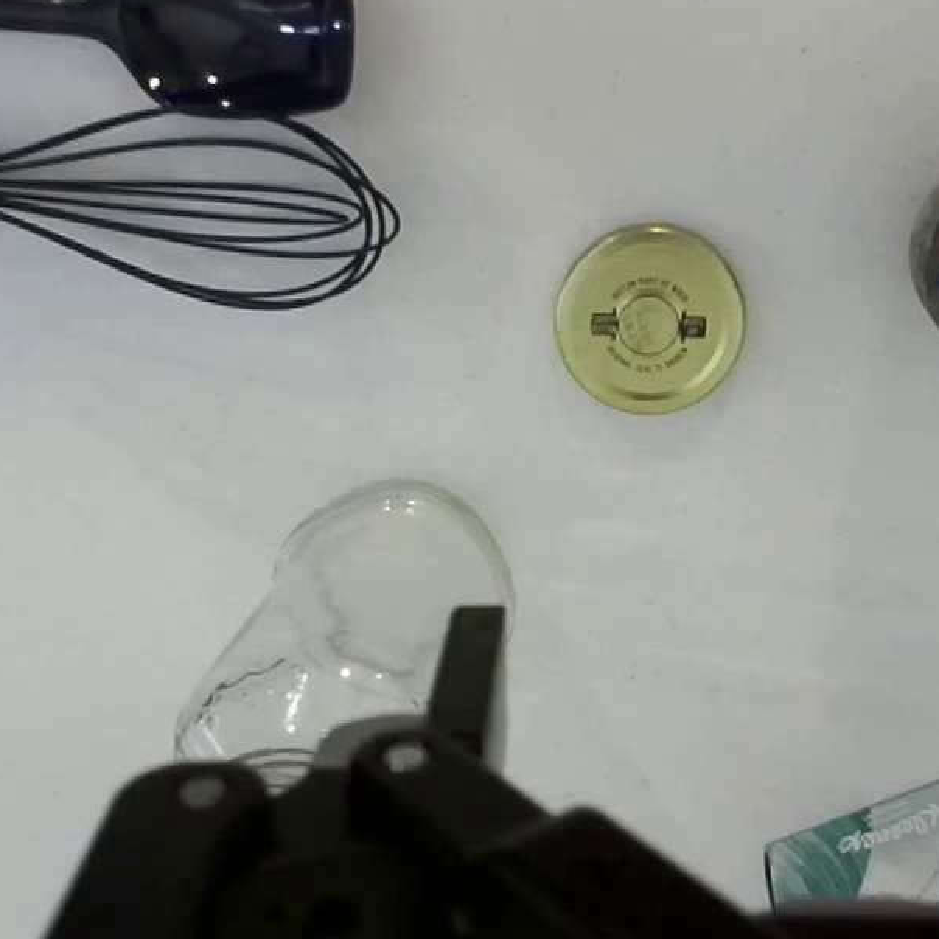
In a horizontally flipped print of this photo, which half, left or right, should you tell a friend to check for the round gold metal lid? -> left
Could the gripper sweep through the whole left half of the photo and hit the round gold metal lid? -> no
